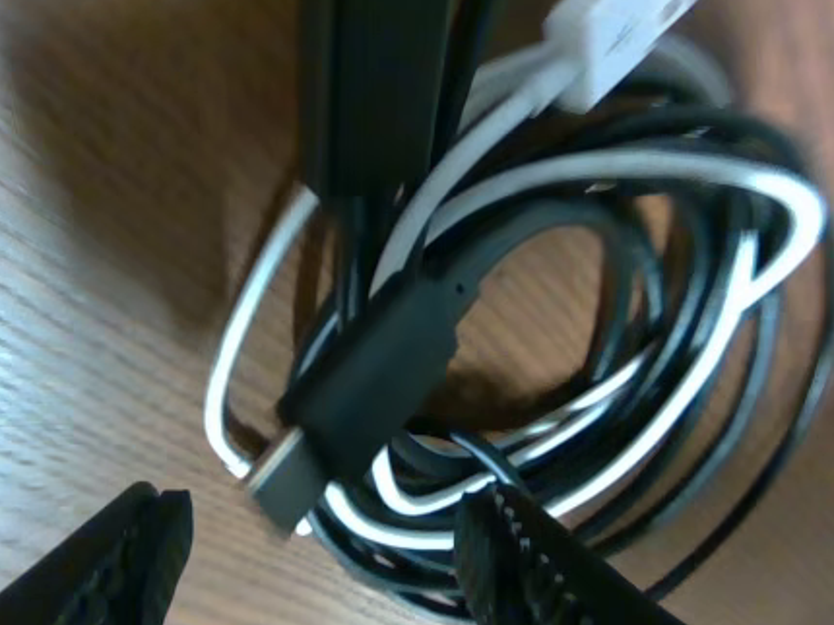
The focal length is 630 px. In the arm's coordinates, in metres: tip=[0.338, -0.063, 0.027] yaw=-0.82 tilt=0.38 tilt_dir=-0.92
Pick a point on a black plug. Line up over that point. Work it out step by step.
Black plug: at (369, 375)
Spot straight below the gripper: (250, 379)
Offset right in the image ≈ 0.011 m
Offset up in the image ≈ 0.020 m
Image right, in the arm's axes = (cos(yaw), sin(yaw)) = (cos(-0.82), sin(-0.82)) = (0.682, -0.731)
Image up, in the arm's axes = (-sin(yaw), cos(yaw)) = (0.731, 0.682)
Move = offset right × image right + offset up × image up = 0.011 × (0.682, -0.731) + 0.020 × (0.731, 0.682) = (0.022, 0.006) m
New position = tip + move = (0.338, -0.063) + (0.022, 0.006) = (0.360, -0.057) m
Length of the move = √(0.022² + 0.006²) = 0.023 m
Lined up before moving (within 0.02 m)? 0.023 ≥ 0.02, so no
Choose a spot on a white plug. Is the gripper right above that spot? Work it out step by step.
White plug: at (633, 4)
Spot straight below the gripper: (250, 379)
Offset right in the image ≈ 0.051 m
Offset up in the image ≈ 0.070 m
Image right, in the arm's axes = (cos(yaw), sin(yaw)) = (cos(-0.82), sin(-0.82)) = (0.682, -0.731)
Image up, in the arm's axes = (-sin(yaw), cos(yaw)) = (0.731, 0.682)
Move = offset right × image right + offset up × image up = 0.051 × (0.682, -0.731) + 0.070 × (0.731, 0.682) = (0.086, 0.010) m
New position = tip + move = (0.338, -0.063) + (0.086, 0.010) = (0.424, -0.053) m
Length of the move = √(0.086² + 0.010²) = 0.087 m
Lined up (within 0.02 m)? 0.087 ≥ 0.02, so no
